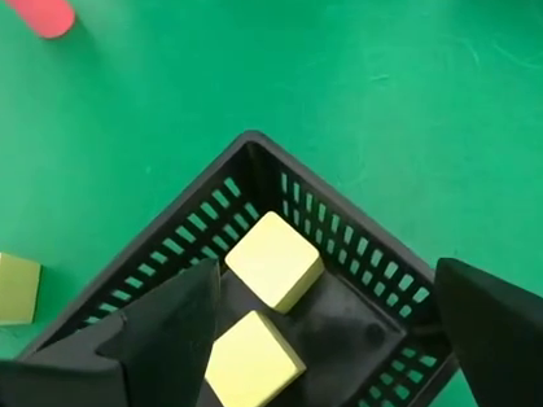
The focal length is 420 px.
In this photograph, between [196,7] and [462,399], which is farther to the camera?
[196,7]

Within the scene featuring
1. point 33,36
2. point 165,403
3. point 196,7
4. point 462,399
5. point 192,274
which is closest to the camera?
point 165,403

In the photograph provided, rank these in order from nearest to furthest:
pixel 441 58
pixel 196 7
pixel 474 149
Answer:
pixel 474 149
pixel 441 58
pixel 196 7

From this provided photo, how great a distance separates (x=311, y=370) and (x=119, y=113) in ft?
0.60

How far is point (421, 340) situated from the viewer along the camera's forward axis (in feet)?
0.52

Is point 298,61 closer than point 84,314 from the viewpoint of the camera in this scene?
No

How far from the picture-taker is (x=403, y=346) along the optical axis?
17.1 cm

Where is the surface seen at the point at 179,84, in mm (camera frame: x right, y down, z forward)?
(-55, -72, 255)

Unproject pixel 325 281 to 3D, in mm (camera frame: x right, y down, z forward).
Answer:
(25, 36, 192)

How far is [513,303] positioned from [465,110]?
0.16m

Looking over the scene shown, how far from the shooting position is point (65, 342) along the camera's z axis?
0.211 ft

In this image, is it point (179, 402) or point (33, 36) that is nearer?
point (179, 402)

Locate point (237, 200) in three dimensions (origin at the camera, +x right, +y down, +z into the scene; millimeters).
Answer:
(-14, -1, 184)

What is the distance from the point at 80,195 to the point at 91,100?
0.213 ft

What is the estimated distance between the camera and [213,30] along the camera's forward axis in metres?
0.27

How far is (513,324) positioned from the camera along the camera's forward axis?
0.07m

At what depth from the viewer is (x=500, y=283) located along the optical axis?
0.278 feet

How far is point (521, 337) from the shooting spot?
70 mm

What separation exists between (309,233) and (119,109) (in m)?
0.15

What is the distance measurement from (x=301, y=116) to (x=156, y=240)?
0.11 m

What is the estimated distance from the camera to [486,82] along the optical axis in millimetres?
212

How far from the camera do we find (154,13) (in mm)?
282

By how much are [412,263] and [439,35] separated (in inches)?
6.01
